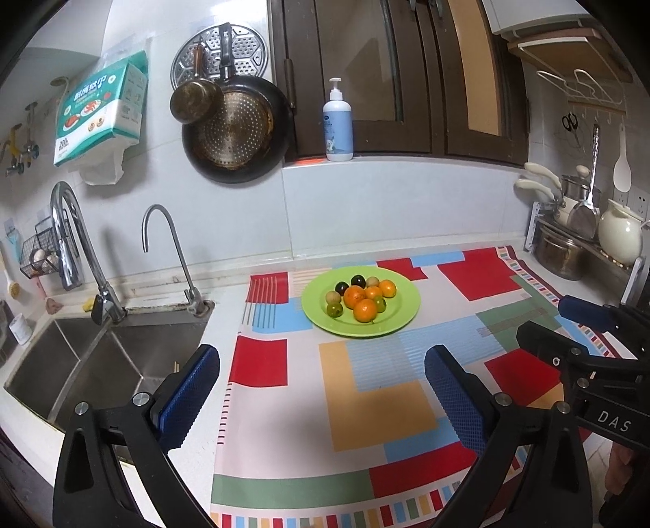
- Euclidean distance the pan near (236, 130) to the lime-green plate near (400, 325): 0.44 m
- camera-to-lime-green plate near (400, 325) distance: 0.38 m
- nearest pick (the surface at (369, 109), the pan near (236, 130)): the pan near (236, 130)
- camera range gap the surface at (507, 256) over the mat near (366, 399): 0.28 m
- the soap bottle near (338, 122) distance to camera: 0.43 m
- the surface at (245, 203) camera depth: 0.50 m
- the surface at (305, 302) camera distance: 0.45 m
